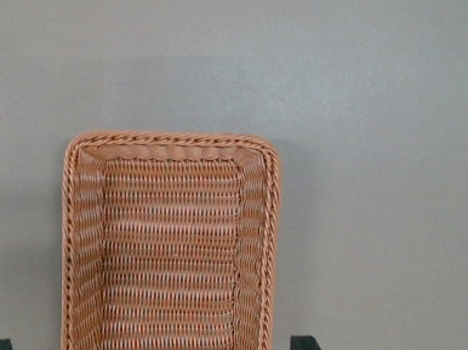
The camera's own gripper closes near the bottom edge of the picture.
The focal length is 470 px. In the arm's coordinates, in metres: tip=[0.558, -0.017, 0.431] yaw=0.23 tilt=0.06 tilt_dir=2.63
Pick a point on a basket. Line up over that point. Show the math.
Basket: pixel (171, 212)
Where the gripper would land: (188, 198)
Gap right in the image ≈ -0.022 m
Gap up in the image ≈ -0.018 m
Image right, in the arm's axes = (cos(yaw), sin(yaw)) = (cos(0.23), sin(0.23)) = (0.974, 0.228)
Image up, in the arm's axes = (-sin(yaw), cos(yaw)) = (-0.228, 0.974)
Move = gap right * image right + gap up * image up = -0.022 * (0.974, 0.228) + (-0.018) * (-0.228, 0.974) = (-0.017, -0.023) m
Target = tip + move = (0.558, -0.017) + (-0.017, -0.023) = (0.541, -0.040) m
Length of the move = sqrt((-0.017)^2 + (-0.023)^2) = 0.029 m
Lined up before moving (within 0.02 m)? 0.029 >= 0.02, so no
